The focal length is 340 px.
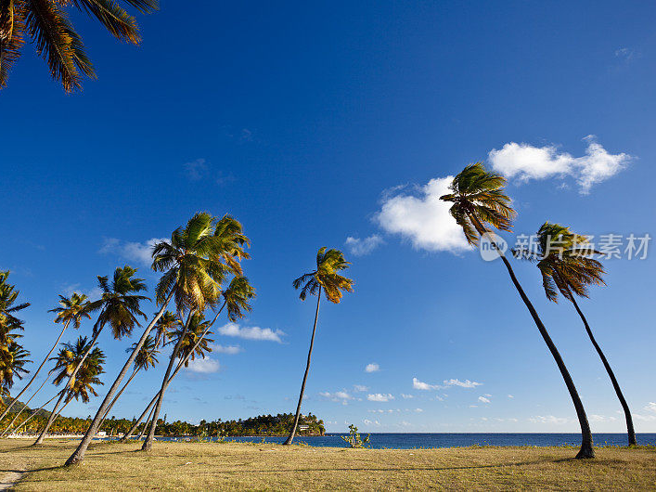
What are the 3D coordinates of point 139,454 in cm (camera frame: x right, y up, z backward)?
(-1053, -1162, -1874)

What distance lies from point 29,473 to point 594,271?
90.9 feet

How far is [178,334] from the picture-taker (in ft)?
120

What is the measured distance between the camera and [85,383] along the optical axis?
42221mm

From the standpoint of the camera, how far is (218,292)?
65.7ft

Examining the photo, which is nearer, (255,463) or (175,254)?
(255,463)

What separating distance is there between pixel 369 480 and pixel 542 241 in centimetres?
1641

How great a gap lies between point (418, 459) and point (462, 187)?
42.1 feet

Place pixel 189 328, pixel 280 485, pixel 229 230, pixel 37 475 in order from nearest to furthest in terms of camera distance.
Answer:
pixel 280 485, pixel 37 475, pixel 229 230, pixel 189 328

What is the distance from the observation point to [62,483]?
1031 centimetres

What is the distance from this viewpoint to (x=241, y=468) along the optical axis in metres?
13.4

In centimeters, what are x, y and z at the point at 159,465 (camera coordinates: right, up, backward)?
(-721, -934, -1434)

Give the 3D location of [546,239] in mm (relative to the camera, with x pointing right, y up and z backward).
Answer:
(12293, 381, -19934)

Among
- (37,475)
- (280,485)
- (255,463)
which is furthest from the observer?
(255,463)

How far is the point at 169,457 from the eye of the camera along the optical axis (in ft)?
56.8

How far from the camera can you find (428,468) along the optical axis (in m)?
12.6

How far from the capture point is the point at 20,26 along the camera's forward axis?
778 centimetres

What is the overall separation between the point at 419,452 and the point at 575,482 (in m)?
9.70

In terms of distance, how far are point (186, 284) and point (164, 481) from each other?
996cm

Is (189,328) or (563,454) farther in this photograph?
(189,328)

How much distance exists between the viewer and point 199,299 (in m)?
18.7

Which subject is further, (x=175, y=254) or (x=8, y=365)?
(x=8, y=365)

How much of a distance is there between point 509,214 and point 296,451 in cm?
1779
